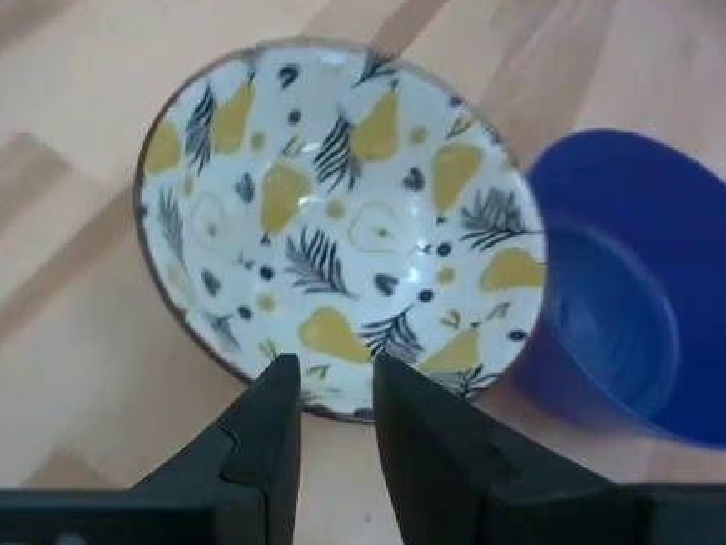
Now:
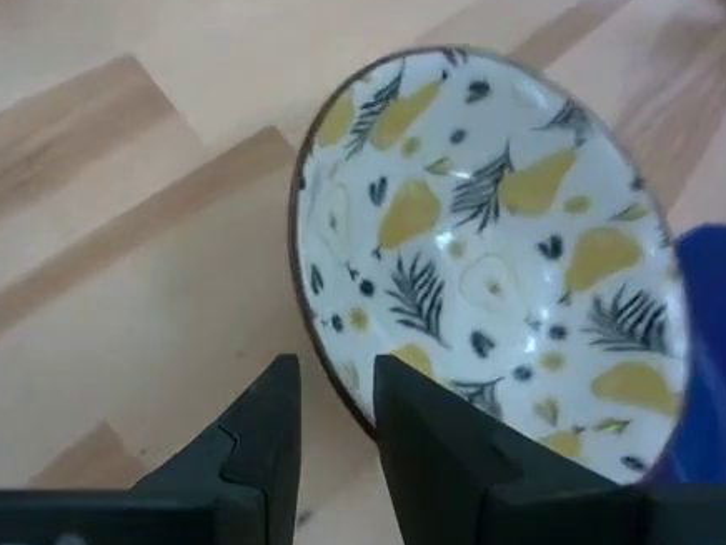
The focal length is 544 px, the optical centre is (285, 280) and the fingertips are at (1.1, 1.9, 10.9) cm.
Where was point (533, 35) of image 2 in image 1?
[397, 12]
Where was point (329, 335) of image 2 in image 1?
[236, 326]
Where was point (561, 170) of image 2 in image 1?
[391, 112]
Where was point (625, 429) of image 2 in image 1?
[507, 309]
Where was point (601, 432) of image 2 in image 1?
[492, 319]
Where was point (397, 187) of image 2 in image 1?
[262, 178]
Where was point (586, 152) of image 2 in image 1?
[403, 89]
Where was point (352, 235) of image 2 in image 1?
[235, 234]
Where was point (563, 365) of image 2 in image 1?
[454, 276]
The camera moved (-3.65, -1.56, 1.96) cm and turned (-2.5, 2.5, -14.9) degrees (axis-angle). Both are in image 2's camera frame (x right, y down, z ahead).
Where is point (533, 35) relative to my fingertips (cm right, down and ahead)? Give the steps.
In image 1: (397, 12)
Lens distortion: small
Corrected for the turn = (397, 12) rotated by (2.5, -2.5, 14.9) degrees = (443, 21)
Parallax in x = 443 - 533 = -90 px
Pixels from centre = 443 - 285 = 158 px
Depth = (focal length * move right - pixels from centre * move ahead) / parallax = (544 * (-3.65) - 158 * 1.96) / (-90) = (-1985.6 - 309.68) / (-90) = -2295.28 / (-90) = 25.5 cm
Right of the camera ~ 11.8 cm
Down from the camera ~ -11.7 cm
Offset = (right, down, depth) - fingertips = (11.8, -11.7, 25.5) - (1.1, 1.9, 10.9) = (10.7, -13.6, 14.6) cm
Would the fingertips close on that exact spot? no
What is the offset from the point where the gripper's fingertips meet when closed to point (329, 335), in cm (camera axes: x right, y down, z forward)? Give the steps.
In image 1: (236, 326)
Lens distortion: small
Corrected for the turn = (236, 326) rotated by (2.5, -2.5, 14.9) degrees = (205, 285)
Parallax in x = 205 - 329 = -124 px
Pixels from centre = 205 - 285 = -80 px
Depth = (focal length * move right - pixels from centre * move ahead) / parallax = (544 * (-3.65) - (-80) * 1.96) / (-124) = (-1985.6 - (-156.8)) / (-124) = -1828.8 / (-124) = 14.7 cm
Right of the camera = (x - centre x) * depth / focal length = (329 - 285) * 14.7 / 544 = 1.2 cm
Down from the camera = (y - centre y) * depth / focal length = (335 - 280) * 14.7 / 544 = 1.5 cm
Offset = (right, down, depth) - fingertips = (1.2, 1.5, 14.7) - (1.1, 1.9, 10.9) = (0.1, -0.4, 3.8) cm
Would the fingertips close on that exact spot? no
